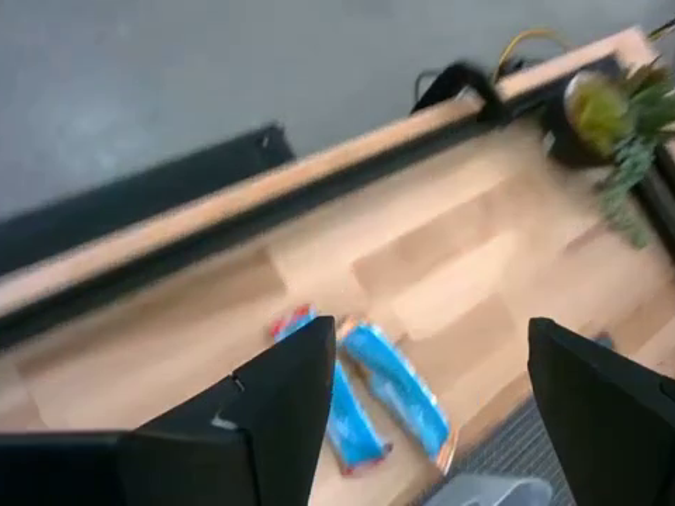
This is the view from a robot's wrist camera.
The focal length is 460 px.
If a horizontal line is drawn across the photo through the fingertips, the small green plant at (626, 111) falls above it.
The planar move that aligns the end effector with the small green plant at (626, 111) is 21 centimeters right and 4 centimeters up.
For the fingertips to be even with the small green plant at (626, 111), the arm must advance 35 centimeters.
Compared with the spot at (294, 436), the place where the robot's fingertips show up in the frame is higher.
